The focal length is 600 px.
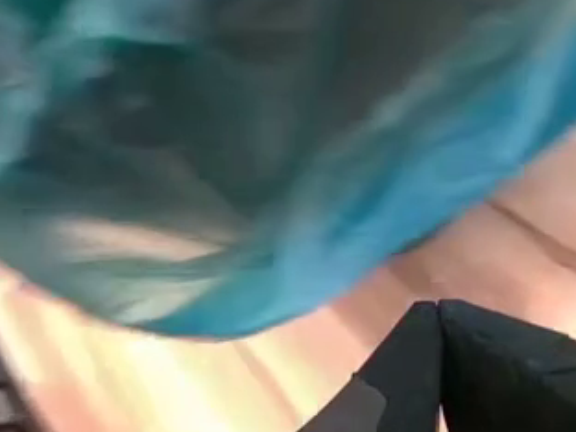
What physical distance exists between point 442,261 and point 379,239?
0.476 ft

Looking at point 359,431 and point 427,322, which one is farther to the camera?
point 427,322

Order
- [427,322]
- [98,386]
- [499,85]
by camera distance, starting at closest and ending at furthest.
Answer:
[427,322], [499,85], [98,386]

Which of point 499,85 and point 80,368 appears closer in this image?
point 499,85

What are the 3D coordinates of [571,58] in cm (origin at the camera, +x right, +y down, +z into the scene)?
(7.7, -4.3, 15.3)

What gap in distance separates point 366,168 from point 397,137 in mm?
12

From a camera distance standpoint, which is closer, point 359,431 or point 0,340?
point 359,431

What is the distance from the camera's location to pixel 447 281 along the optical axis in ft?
1.006

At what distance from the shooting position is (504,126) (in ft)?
0.533

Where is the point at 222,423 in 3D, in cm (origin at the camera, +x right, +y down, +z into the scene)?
(-3.6, 11.9, 35.0)

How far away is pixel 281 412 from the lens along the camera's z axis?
1.097ft

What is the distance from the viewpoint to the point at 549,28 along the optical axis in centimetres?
14.6

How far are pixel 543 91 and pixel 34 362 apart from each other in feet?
1.272

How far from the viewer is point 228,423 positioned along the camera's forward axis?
1.143 ft

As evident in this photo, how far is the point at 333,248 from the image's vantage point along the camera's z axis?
0.176 metres

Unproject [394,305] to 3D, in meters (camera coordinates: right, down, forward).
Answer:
(0.058, 0.048, 0.318)

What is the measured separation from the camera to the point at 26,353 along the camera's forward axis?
436 mm

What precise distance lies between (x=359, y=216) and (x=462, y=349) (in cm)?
9.3

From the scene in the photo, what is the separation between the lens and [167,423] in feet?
1.207

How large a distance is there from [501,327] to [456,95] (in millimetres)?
91

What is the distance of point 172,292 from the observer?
0.173 meters

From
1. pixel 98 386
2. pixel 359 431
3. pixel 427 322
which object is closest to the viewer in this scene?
pixel 359 431
